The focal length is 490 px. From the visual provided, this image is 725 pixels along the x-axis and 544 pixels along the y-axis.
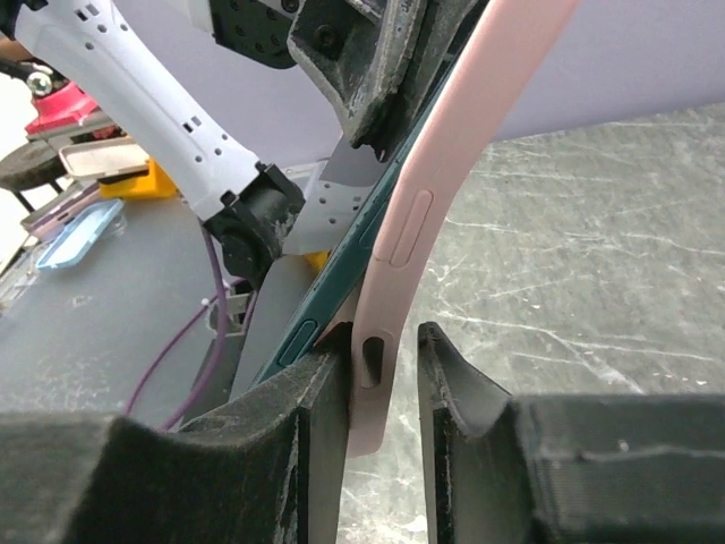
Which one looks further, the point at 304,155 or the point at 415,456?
the point at 304,155

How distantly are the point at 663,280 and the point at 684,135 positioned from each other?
9.76 inches

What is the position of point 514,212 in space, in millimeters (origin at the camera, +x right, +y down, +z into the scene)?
(175, -68, 549)

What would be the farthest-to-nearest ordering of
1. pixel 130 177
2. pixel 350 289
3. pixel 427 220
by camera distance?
pixel 130 177
pixel 350 289
pixel 427 220

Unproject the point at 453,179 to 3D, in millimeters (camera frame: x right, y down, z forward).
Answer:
(16, -16, 86)

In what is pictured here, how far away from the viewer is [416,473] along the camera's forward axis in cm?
36.7

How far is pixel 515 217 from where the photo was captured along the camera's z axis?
0.541 meters

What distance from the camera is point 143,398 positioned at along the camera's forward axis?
51.4 cm

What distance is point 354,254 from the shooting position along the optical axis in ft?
0.389

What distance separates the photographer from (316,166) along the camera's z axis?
760 mm

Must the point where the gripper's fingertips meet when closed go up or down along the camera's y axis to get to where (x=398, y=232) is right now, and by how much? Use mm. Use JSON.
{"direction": "up", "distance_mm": 25}

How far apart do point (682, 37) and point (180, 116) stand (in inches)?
22.71

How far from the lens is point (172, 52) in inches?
26.93

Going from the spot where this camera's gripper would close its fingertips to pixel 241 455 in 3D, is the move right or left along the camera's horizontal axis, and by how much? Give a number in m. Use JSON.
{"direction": "left", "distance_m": 0.019}

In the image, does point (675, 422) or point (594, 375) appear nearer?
point (675, 422)

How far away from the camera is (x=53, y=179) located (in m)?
1.639

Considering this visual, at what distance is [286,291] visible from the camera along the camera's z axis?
509 mm

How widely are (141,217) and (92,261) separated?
0.105m

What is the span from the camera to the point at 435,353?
11.0cm

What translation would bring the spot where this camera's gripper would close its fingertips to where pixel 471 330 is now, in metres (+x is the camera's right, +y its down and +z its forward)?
(0.094, 0.036, 0.298)

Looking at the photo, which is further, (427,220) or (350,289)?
(350,289)

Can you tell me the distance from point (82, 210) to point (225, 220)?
55.2cm

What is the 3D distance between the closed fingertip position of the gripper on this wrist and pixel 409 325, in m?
0.331

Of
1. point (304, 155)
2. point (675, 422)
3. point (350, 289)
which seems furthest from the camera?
point (304, 155)

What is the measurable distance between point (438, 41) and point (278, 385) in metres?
0.080

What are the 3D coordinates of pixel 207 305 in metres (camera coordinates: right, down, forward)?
(-0.178, 0.039, 0.588)

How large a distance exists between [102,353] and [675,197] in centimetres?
65.9
